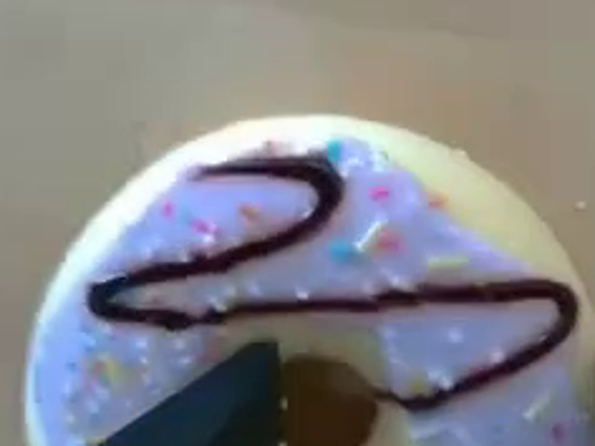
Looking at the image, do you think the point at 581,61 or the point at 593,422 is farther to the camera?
the point at 581,61

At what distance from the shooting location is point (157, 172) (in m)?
0.104

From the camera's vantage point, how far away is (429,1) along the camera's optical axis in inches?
4.95

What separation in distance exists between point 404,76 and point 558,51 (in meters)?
0.024

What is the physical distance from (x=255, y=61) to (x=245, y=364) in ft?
0.175

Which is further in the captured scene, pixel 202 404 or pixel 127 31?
pixel 127 31

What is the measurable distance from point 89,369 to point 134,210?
21mm

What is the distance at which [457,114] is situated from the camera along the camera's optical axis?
12.7 centimetres

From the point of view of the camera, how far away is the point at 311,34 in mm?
129

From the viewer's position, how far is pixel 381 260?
97mm

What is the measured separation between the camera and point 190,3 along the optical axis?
13.1 centimetres

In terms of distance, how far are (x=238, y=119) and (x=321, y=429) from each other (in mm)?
52

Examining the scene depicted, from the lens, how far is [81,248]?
0.106 m

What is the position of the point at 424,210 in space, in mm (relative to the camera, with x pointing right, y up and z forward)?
(15, 1, 96)

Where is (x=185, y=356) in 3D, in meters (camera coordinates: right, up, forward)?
(-0.013, -0.016, 0.103)

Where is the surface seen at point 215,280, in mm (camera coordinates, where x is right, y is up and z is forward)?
(-10, -7, 101)

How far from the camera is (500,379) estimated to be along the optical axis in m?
0.098

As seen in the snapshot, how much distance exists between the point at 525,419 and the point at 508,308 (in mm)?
14

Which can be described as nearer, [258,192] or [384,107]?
[258,192]

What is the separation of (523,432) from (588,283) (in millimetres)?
38

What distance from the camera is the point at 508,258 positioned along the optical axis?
0.316 feet
